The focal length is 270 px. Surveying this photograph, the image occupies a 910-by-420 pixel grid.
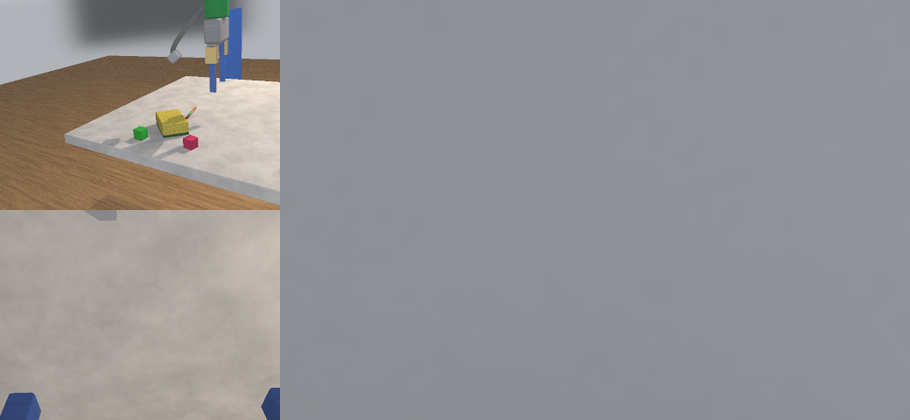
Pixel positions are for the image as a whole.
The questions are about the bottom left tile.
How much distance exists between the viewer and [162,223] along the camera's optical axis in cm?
18.7

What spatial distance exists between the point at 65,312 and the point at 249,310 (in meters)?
0.16

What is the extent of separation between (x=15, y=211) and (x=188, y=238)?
0.12 metres

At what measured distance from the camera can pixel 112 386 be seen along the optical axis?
0.30 metres

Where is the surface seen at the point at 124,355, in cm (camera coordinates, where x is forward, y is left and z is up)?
(26.7, 1.5, -4.1)

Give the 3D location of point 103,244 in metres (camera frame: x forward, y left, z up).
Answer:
(0.195, 0.026, 0.052)

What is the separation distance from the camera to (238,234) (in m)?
0.19

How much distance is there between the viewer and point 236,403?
32.0 centimetres

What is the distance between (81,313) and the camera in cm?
23.3

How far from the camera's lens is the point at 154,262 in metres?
0.20

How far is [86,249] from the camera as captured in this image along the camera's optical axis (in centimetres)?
19.7

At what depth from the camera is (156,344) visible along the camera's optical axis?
0.846 ft

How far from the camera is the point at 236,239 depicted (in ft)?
0.64

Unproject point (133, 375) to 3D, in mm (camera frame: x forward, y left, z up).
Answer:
(285, 7, -64)
